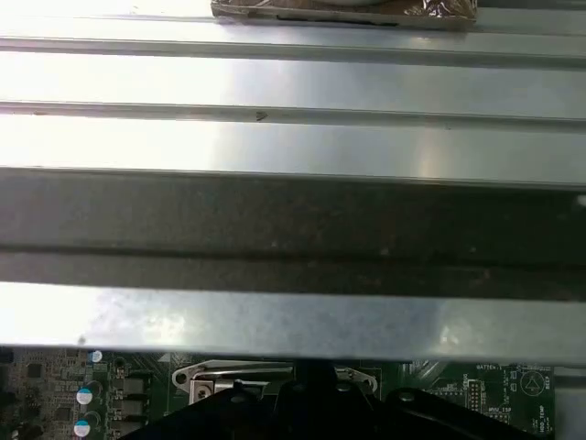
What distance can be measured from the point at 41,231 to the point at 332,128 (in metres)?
0.199

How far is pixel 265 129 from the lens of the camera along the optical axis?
22.1cm

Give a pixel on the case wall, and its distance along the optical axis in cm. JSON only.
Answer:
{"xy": [293, 230], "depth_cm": 3.6}

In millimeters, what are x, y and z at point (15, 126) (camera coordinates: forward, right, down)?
(215, -165, -58)

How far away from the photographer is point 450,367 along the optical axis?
0.183 metres

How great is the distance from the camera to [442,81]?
0.222 m

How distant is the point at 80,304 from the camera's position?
0.125 ft

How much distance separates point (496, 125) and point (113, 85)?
0.235 metres

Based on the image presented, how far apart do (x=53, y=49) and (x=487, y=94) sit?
0.877 ft

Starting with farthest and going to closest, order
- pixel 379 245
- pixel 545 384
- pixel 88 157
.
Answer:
pixel 88 157 > pixel 545 384 > pixel 379 245

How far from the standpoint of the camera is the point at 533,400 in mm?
183

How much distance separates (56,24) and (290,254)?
264mm

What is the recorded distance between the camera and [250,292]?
0.125 ft

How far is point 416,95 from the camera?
22.1 cm

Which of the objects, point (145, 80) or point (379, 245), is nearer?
point (379, 245)

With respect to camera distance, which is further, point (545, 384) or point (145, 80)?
point (145, 80)

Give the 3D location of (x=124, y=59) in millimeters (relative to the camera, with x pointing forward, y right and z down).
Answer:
(220, -102, -101)

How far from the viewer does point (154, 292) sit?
0.038 metres
